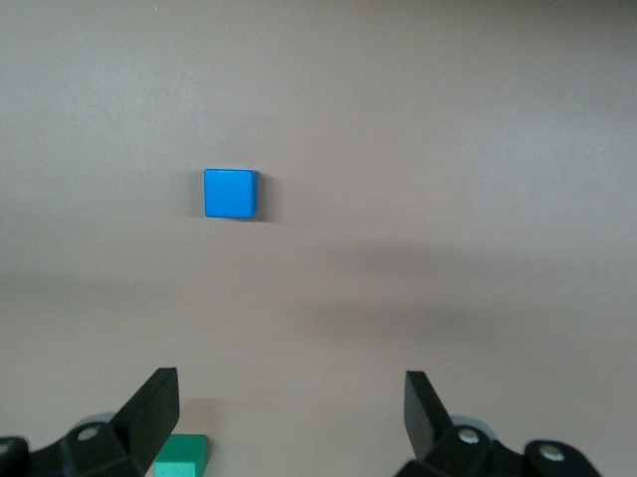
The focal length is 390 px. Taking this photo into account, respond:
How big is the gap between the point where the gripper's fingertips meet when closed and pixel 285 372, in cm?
33.9

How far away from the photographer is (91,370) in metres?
0.47

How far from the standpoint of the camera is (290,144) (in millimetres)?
430

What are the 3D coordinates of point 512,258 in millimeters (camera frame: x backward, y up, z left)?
(-471, -23, -235)

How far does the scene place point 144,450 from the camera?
0.396 feet

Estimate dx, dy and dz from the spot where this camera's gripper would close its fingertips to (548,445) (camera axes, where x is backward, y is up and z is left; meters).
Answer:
(0.067, 0.007, -0.069)

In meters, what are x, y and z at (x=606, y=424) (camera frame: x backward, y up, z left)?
(-0.525, -0.254, -0.392)

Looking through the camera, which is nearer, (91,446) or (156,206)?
(91,446)

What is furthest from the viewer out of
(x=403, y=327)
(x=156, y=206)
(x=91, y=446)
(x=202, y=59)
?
(x=403, y=327)

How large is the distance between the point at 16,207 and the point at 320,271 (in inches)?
13.83

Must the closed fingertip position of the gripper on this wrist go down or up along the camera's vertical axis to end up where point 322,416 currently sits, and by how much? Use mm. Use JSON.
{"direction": "down", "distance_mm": 171}

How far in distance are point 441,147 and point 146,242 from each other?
1.169ft

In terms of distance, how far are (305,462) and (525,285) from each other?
36.8cm

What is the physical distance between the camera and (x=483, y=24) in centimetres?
41.7

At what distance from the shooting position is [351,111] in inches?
16.81

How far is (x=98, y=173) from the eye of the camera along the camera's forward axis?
425 mm

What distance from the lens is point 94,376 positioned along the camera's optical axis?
1.546 feet

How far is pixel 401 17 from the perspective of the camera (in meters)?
0.41

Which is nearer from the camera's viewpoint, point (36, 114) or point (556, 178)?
point (36, 114)

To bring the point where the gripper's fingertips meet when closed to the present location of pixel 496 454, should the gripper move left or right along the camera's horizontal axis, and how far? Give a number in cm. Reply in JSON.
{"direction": "right", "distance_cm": 5.7}

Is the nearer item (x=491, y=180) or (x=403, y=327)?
(x=491, y=180)

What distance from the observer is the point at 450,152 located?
442 mm

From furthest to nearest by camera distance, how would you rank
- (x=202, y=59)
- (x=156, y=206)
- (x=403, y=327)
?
(x=403, y=327) → (x=156, y=206) → (x=202, y=59)

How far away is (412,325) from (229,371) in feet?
0.77

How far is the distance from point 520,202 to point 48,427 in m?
0.65

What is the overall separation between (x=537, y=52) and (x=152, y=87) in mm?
426

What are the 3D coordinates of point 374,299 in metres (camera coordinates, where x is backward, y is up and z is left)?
(-0.471, -0.073, -0.066)
